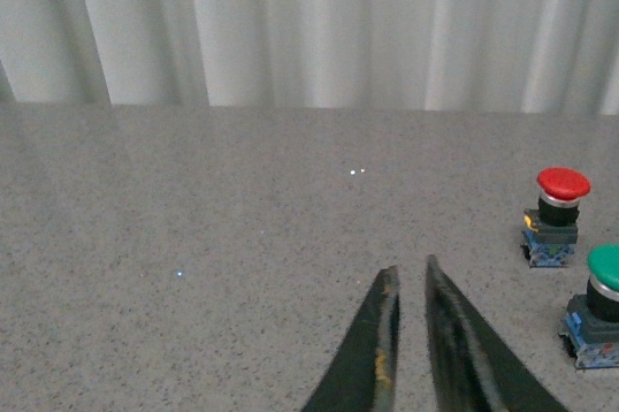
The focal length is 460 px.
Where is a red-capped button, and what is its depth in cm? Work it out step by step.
Pixel: (564, 184)
Edges: (539, 184), (589, 184)
Span in pixels = 589 - 539 = 50 px
True span: about 3.7 cm
Distance from the camera = focal length * true span / span in pixels = 460 * 3.7 / 50 = 34.0 cm
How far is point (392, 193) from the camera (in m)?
0.467
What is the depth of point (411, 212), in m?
0.440
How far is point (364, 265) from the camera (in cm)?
37.2
